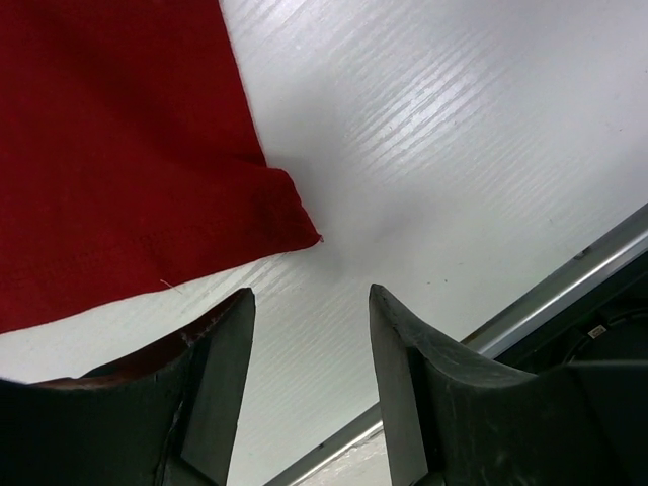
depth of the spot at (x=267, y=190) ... 157 millimetres
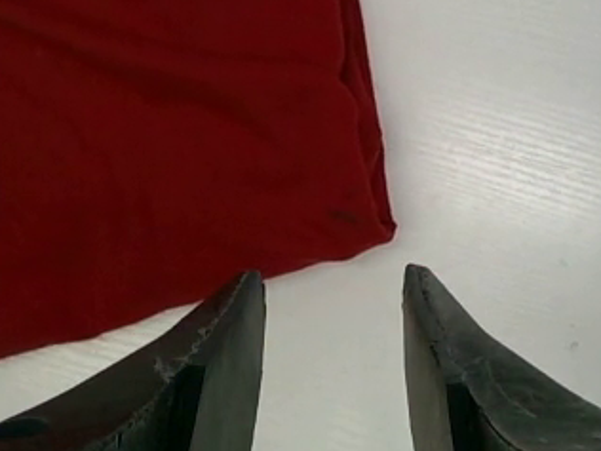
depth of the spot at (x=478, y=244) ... 400 millimetres
